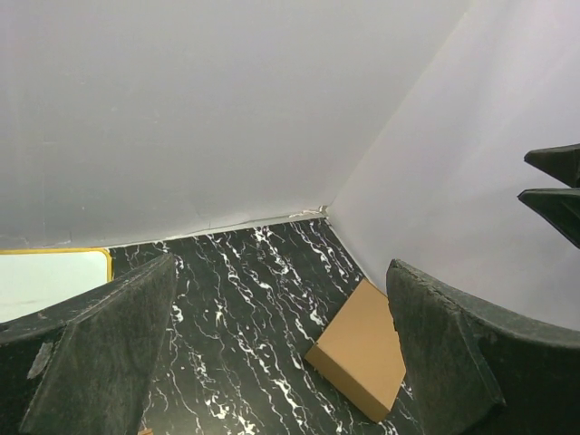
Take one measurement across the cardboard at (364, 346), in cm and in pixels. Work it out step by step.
Actual size ≈ 18.1 cm
Opposite edges: (331, 321), (403, 375)
Apparent size = sqrt((403 - 331)^2 + (375 - 321)^2) = 90 px
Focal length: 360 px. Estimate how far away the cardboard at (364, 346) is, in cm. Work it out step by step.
Depth = focal length * actual size / apparent size = 360 * 18.1 / 90 = 72.4 cm
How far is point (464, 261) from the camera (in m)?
0.83
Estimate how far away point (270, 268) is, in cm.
87.2
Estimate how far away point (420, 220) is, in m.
0.92
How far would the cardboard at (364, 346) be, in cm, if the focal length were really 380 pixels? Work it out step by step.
Depth = focal length * actual size / apparent size = 380 * 18.1 / 90 = 76.4 cm
